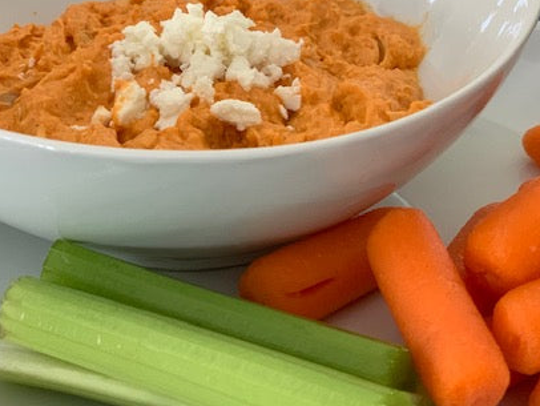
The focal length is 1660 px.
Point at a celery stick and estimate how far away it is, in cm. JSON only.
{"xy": [228, 314], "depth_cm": 35.1}
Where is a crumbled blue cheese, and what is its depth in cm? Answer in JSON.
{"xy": [204, 64], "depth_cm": 41.0}
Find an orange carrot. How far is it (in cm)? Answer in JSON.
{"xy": [436, 316], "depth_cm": 34.8}
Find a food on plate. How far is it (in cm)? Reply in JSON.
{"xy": [194, 72], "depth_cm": 40.9}
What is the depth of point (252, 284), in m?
0.376
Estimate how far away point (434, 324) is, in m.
0.347
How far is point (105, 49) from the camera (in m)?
0.429
